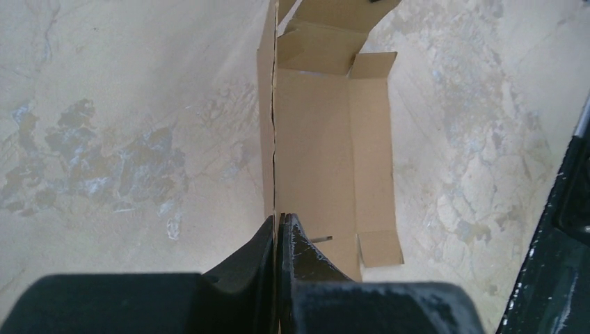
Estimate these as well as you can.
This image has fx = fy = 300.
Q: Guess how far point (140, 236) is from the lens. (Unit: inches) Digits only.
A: 11.7
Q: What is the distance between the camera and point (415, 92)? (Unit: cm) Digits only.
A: 37.3
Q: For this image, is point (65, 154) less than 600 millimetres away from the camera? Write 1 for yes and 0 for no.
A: 1
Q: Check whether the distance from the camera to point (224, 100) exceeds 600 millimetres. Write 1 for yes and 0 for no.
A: 0
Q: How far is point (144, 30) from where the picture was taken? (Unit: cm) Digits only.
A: 32.8
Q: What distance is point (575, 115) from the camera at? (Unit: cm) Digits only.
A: 41.0
